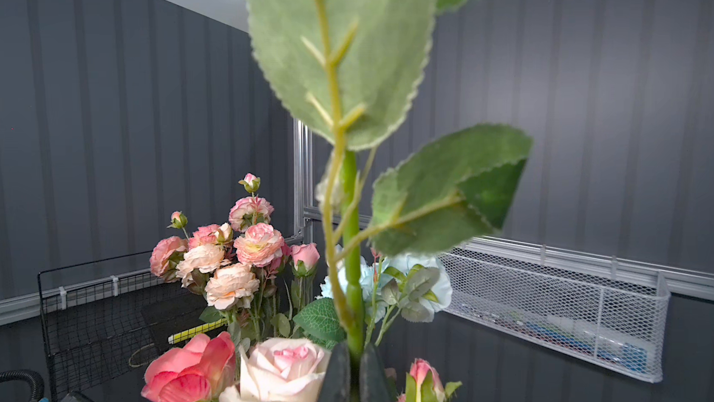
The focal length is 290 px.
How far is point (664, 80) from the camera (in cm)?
42.0
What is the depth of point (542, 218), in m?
0.532
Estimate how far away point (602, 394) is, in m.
0.497
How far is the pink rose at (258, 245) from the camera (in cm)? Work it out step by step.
True size ≈ 6.6 cm
Edge pixels: (249, 227), (268, 264)
Size in the image = √((268 − 249)² + (264 − 227)²) = 42 px
Depth = focal length × true size ÷ size in the image = 290 × 6.6 ÷ 42 = 45.6 cm
